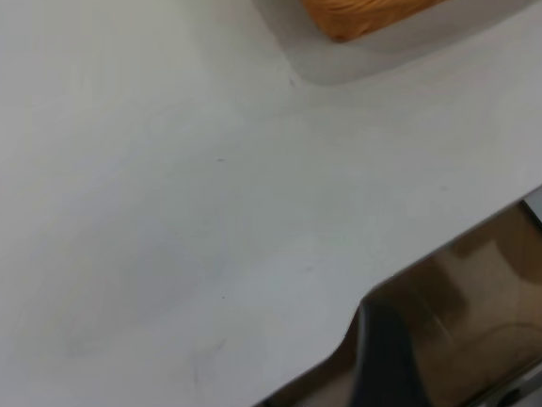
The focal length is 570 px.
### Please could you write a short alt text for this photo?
A tilted view of a mostly bare white surface, with part of an orange-brown object at the top and a brown area below its edge.

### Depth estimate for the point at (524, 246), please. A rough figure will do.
136 cm.

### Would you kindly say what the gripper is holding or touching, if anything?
No gripper can be clearly made out in the photo, and nothing is visibly being held.

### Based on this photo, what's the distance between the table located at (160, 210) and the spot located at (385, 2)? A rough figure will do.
22 cm.

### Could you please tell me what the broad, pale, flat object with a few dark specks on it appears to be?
It appears to be a white tabletop or counter surface.

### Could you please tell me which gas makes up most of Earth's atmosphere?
Nitrogen

